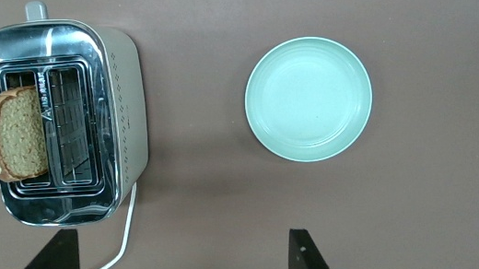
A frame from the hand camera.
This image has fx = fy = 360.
<question>Placing a thin print of this photo face down on a lightbox and looking down through the paper, which side would the toaster appear on: right or left?</question>
<answer>right</answer>
<question>Which side of the image has the toaster in it, left or right?</question>
<answer>left</answer>
